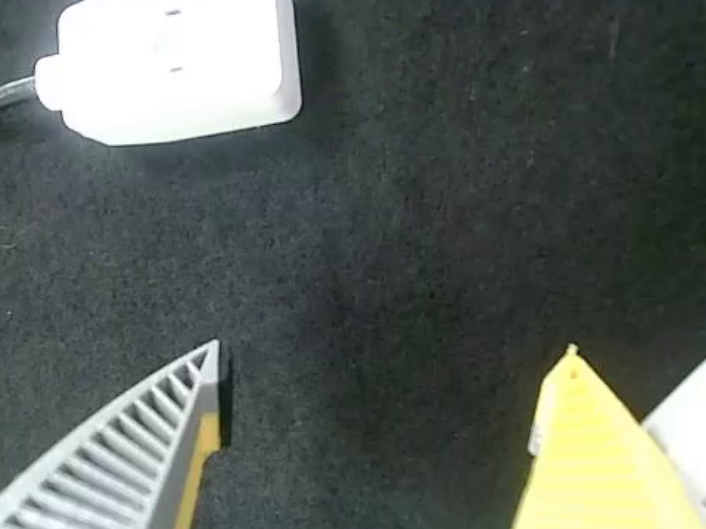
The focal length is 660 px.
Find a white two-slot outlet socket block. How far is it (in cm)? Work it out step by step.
Position in the image: (171, 53)
Edges: (35, 80), (296, 31)
Apparent span = sqrt((296 - 35)**2 + (80 - 31)**2) = 266 px
Actual span ~ 5.1 cm
Distance = focal length * actual span / apparent span = 660 * 5.1 / 266 = 12.7 cm
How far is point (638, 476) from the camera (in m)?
0.08
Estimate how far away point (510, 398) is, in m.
0.11
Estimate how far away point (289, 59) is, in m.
0.12
